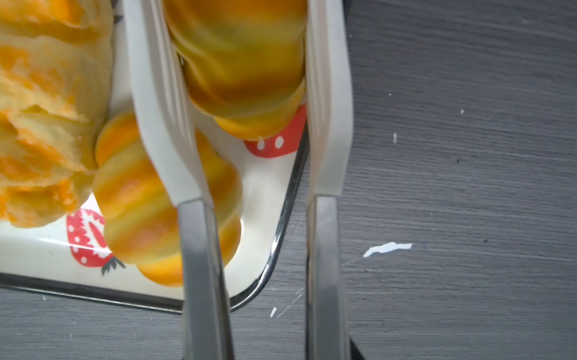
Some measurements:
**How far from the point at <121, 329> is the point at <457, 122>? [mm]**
254 millimeters

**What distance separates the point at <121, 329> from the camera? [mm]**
186 millimeters

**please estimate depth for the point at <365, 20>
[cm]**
15.1 centimeters

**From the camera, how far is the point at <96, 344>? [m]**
0.187 meters

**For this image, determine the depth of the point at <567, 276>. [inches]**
9.0 inches

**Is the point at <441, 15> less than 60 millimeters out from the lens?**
No

